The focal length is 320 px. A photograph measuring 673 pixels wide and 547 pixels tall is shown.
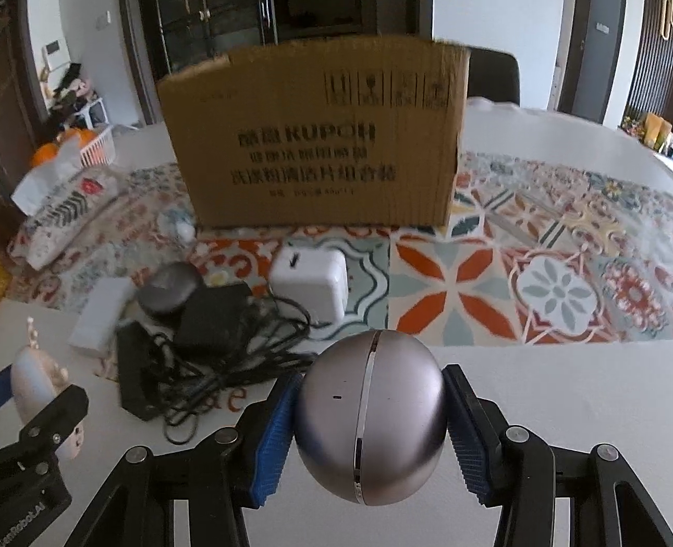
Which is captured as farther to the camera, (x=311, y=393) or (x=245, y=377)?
(x=245, y=377)

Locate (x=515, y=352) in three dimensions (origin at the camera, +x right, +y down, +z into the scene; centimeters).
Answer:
(11.5, 5.1, 18.0)

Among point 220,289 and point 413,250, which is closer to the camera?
point 220,289

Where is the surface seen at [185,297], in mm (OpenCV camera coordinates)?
(-109, 16, 213)

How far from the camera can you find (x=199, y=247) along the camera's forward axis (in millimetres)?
287

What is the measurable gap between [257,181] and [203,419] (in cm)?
18.2

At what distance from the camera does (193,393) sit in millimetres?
164

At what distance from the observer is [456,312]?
208 mm

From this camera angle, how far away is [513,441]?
6.3cm

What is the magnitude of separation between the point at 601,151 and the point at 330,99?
1.745 feet

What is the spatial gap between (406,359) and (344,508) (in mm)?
99

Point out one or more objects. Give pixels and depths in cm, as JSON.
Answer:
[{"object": "black block", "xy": [136, 375], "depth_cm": 16.6}, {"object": "white cube charger", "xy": [308, 281], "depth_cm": 18.5}]

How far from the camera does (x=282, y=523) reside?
127mm

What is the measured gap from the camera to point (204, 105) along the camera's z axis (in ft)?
0.67

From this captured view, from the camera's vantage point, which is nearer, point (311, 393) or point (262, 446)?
point (262, 446)

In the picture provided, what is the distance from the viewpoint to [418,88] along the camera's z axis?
17.8cm

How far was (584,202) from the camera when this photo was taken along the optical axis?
0.955 feet

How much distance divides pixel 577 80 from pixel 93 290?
13.367ft
